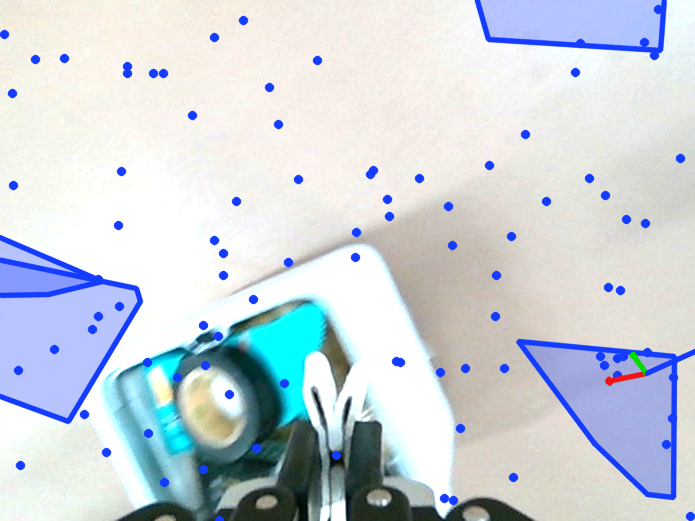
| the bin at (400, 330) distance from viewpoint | 13.5 inches |
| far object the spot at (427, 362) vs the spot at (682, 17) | the spot at (427, 362) |
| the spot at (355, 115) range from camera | 14.0 inches |
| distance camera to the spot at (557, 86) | 12.9 inches |
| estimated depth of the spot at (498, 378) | 14.6 inches |
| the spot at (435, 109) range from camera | 13.6 inches |
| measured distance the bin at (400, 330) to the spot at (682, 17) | 9.3 inches |
